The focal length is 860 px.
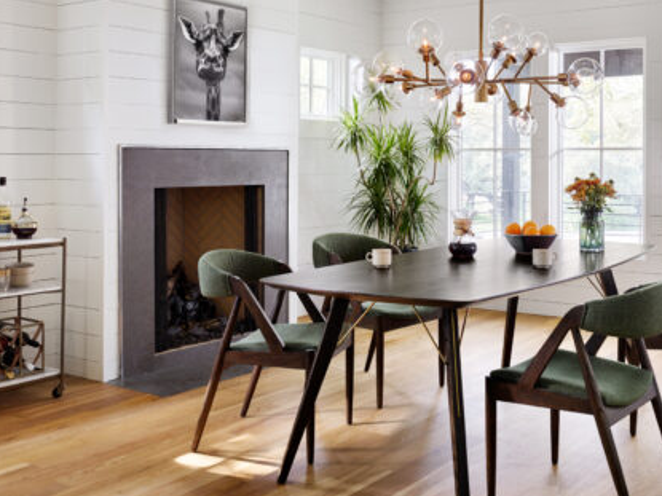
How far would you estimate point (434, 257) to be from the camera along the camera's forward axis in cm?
420

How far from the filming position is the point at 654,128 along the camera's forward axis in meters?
6.26

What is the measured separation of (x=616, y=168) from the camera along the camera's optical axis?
256 inches

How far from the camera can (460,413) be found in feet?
9.39

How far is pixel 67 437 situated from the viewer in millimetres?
3837

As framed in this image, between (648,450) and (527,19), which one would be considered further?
(527,19)

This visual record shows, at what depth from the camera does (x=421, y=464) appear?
346 centimetres

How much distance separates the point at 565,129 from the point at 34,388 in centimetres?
435

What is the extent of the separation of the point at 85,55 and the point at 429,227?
11.5 ft

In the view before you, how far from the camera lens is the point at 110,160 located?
15.4 feet

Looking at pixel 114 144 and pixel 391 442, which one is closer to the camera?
pixel 391 442

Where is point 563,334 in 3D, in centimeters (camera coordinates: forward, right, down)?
(281, 76, 28)

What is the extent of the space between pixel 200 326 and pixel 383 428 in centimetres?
196

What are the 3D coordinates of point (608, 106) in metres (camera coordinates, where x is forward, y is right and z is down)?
(6.50, 2.11, -1.08)

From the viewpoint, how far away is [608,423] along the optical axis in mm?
2784

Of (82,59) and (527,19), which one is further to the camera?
(527,19)

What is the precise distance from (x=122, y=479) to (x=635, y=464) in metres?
2.02

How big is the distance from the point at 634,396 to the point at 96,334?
3.01 metres

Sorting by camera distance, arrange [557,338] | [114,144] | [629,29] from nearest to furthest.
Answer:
[557,338], [114,144], [629,29]

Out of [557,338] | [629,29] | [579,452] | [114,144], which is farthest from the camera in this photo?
[629,29]

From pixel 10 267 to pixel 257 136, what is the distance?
1.88 m

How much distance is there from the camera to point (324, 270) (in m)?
3.67

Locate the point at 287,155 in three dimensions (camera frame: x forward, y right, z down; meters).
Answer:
(5.86, -0.29, -0.63)
